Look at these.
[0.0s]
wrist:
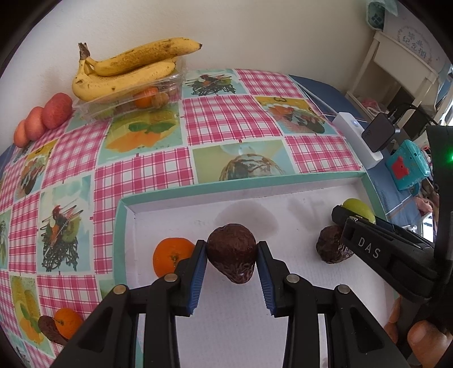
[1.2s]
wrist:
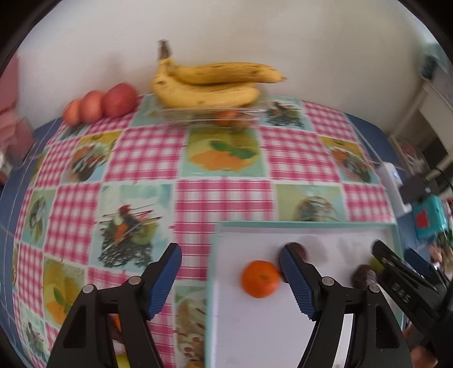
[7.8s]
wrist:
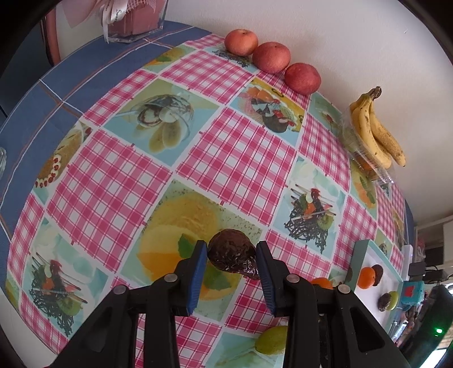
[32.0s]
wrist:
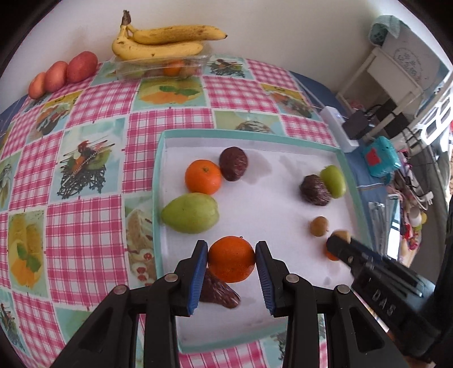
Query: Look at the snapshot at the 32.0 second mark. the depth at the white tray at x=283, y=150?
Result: 0.239 metres.
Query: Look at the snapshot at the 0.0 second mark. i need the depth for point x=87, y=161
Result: 0.165 metres.
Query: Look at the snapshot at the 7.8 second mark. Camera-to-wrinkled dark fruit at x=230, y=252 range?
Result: 0.112 metres.
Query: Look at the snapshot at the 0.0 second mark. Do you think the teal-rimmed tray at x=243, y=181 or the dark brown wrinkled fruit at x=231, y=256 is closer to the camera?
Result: The dark brown wrinkled fruit.
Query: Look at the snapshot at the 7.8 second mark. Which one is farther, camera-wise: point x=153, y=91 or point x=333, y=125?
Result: Point x=333, y=125.
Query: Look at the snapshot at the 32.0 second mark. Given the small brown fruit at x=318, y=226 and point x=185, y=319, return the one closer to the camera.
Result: Point x=185, y=319.
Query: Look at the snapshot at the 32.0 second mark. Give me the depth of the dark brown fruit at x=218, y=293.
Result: 0.131 metres.
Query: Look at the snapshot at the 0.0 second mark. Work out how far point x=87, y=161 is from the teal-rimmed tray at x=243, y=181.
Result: 0.198 metres.
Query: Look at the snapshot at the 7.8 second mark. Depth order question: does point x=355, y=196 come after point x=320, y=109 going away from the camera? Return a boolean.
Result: False
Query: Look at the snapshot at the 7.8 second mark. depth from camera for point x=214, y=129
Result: 0.201 metres.
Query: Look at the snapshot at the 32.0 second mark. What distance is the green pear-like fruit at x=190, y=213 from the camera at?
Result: 0.142 metres.
